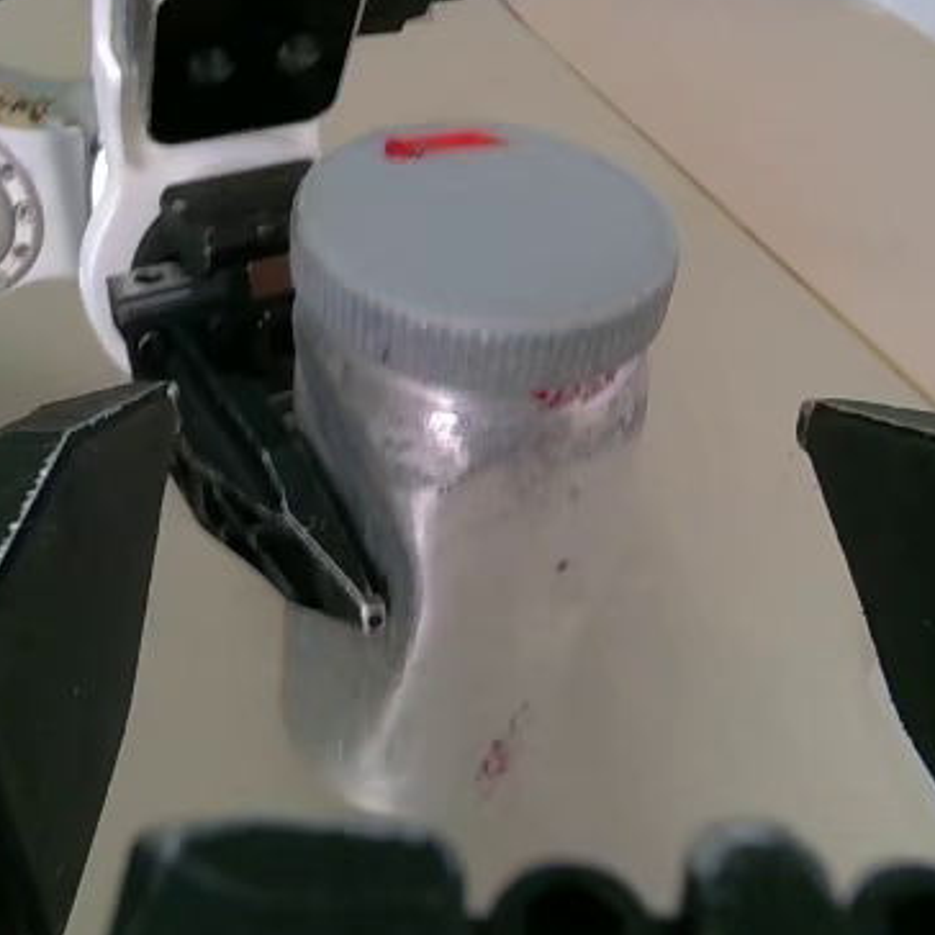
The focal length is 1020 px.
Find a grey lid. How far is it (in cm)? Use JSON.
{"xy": [468, 253], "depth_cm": 12.6}
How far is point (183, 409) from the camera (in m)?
0.187
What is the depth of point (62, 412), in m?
0.086
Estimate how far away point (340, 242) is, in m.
0.126
